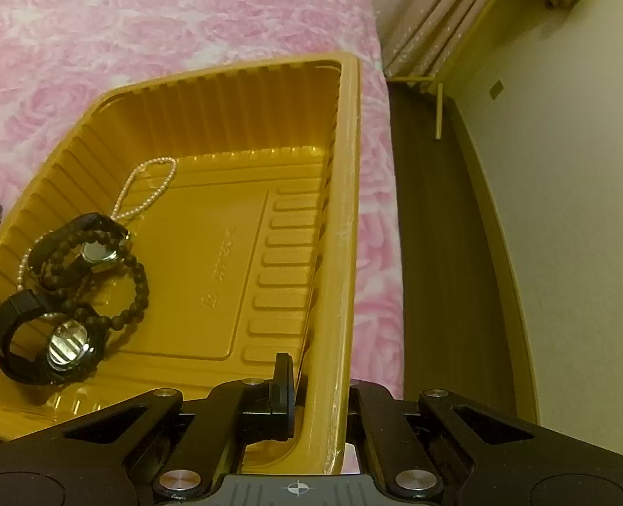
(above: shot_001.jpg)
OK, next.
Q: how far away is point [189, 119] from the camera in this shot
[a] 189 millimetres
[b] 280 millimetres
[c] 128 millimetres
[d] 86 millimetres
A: [b] 280 millimetres
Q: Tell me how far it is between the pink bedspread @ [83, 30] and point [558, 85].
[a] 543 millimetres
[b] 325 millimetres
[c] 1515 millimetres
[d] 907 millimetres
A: [c] 1515 millimetres
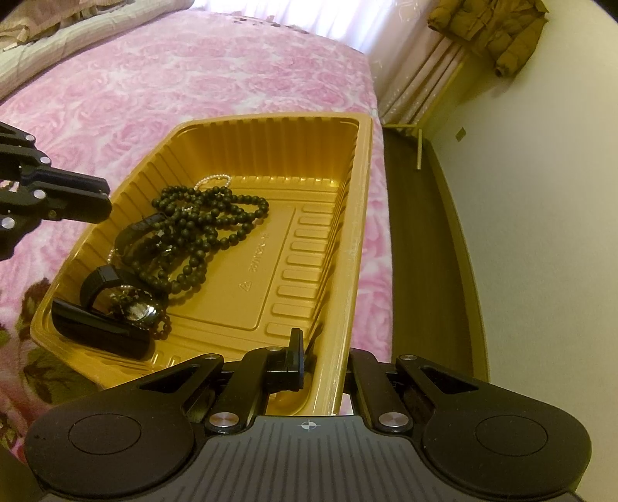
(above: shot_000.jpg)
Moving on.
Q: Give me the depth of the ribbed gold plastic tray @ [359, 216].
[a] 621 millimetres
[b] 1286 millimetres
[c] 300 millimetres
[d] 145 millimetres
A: [d] 145 millimetres
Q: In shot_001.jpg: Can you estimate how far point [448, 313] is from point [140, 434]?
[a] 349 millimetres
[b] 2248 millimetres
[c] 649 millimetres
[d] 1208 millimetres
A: [d] 1208 millimetres
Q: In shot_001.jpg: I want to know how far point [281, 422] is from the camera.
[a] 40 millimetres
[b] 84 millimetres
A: [b] 84 millimetres
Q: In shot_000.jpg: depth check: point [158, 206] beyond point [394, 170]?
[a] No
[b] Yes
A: [a] No
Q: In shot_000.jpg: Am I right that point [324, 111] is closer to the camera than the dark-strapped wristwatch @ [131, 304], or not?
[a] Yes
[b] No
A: [b] No
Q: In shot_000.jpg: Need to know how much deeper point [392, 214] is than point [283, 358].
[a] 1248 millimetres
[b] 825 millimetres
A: [a] 1248 millimetres
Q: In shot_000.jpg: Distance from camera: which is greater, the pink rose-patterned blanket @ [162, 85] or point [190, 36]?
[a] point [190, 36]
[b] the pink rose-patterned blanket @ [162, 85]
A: [a] point [190, 36]
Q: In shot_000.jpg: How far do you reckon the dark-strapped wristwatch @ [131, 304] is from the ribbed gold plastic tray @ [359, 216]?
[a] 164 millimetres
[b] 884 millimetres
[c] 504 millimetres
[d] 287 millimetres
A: [a] 164 millimetres
